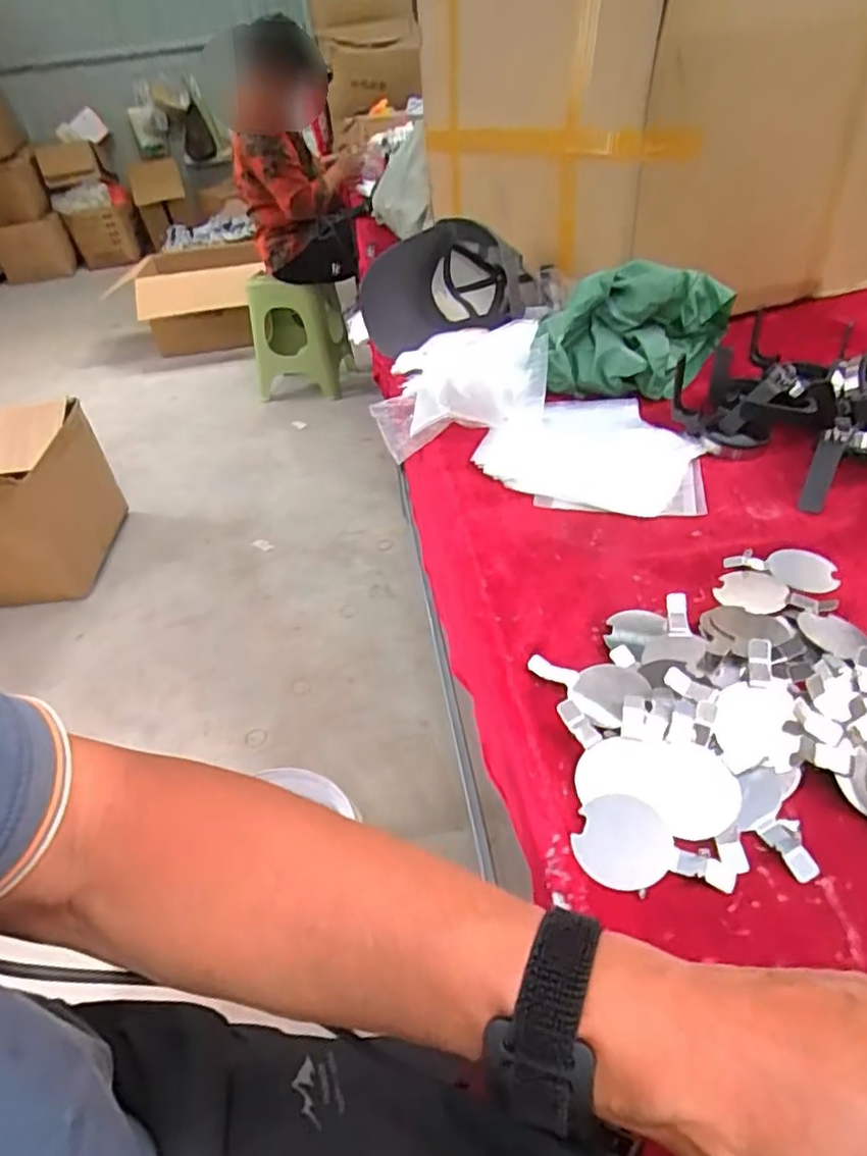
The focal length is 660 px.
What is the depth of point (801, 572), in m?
0.536
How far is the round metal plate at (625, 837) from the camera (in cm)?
37.3
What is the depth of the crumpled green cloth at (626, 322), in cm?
79.5
